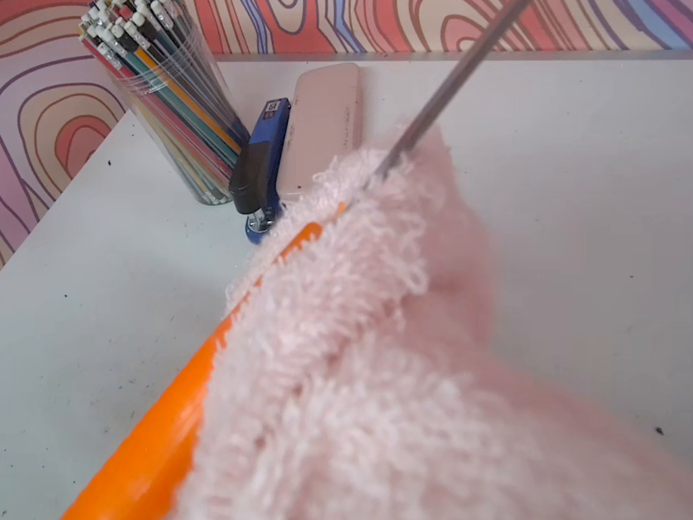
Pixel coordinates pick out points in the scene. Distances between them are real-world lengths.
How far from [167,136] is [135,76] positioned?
0.209 feet

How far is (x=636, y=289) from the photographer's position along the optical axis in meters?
0.295

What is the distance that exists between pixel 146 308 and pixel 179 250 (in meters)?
0.061

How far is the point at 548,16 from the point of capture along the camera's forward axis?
417mm

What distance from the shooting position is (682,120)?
348mm

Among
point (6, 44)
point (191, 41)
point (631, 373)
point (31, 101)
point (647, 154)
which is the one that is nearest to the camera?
point (631, 373)

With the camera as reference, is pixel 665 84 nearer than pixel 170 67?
No

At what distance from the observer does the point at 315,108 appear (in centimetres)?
40.4

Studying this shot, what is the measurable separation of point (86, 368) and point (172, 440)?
340 mm

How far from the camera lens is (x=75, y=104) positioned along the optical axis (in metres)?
0.540

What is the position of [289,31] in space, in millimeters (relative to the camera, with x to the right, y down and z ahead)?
(-78, -281, 525)

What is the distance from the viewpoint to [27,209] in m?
0.515

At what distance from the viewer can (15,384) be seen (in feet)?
1.166

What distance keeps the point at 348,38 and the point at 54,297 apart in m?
0.438

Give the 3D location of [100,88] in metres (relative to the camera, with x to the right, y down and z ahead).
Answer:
(-0.378, -0.246, 0.571)

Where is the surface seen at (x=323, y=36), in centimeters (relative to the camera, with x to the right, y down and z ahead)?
(-3.1, -26.4, 51.3)

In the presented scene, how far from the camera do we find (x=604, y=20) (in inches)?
15.99

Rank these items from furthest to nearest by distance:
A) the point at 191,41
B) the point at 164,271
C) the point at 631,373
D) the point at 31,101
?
the point at 31,101 > the point at 164,271 > the point at 191,41 > the point at 631,373

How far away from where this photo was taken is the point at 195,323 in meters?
0.348

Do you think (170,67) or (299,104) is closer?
(170,67)

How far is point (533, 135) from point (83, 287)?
1.454 feet

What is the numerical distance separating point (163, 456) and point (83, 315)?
1.226ft

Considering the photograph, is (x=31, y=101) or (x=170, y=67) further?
(x=31, y=101)
